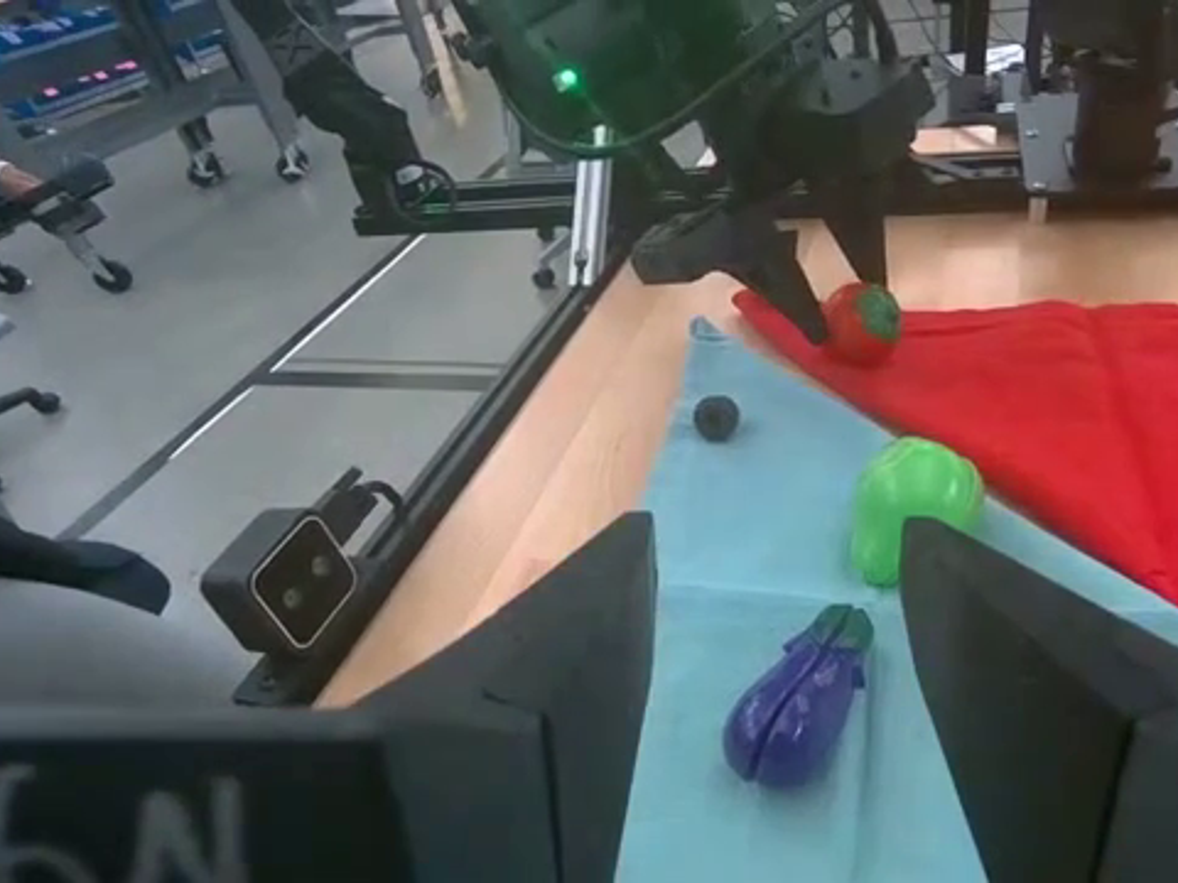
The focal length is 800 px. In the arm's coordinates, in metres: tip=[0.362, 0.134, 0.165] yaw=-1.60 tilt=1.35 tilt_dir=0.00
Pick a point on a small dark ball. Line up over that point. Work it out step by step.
Small dark ball: pixel (717, 415)
Spot straight below the gripper: below the image
Gap right in the image: about -0.025 m
Gap up in the image: about 0.270 m
Image right, in the arm's axes = (cos(yaw), sin(yaw)) = (cos(-1.60), sin(-1.60)) = (-0.029, -1.000)
Image up, in the arm's axes = (-sin(yaw), cos(yaw)) = (1.000, -0.029)
Move = gap right * image right + gap up * image up = -0.025 * (-0.029, -1.000) + 0.270 * (1.000, -0.029) = (0.271, 0.017) m
Goal = tip + move = (0.362, 0.134) + (0.271, 0.017) = (0.633, 0.151) m
Distance to move = sqrt(0.271^2 + 0.017^2) = 0.272 m
Lined up before the move (within 0.02 m)? 0.272 >= 0.02, so no
